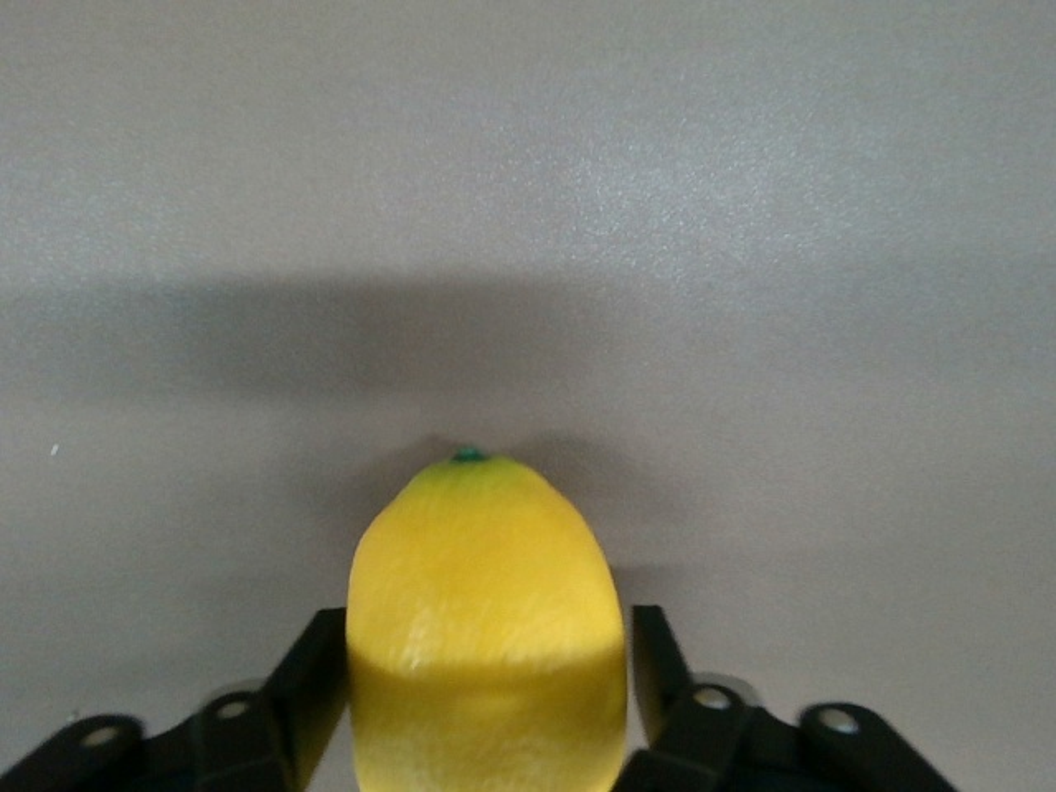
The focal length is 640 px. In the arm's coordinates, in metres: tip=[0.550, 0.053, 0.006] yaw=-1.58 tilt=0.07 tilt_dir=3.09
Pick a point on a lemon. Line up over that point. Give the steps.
Lemon: at (485, 619)
Where the gripper would land: (490, 631)
Gap right in the image ≈ 0.002 m
Gap up in the image ≈ 0.026 m
Image right, in the arm's axes = (cos(yaw), sin(yaw)) = (cos(-1.58), sin(-1.58)) = (-0.009, -1.000)
Image up, in the arm's axes = (-sin(yaw), cos(yaw)) = (1.000, -0.009)
Move = gap right × image right + gap up × image up = 0.002 × (-0.009, -1.000) + 0.026 × (1.000, -0.009) = (0.026, -0.002) m
New position = tip + move = (0.550, 0.053) + (0.026, -0.002) = (0.576, 0.051) m
Distance to move = √(0.026² + (-0.002)²) = 0.026 m
Lined up to begin with (within 0.02 m)? 0.026 ≥ 0.02, so no
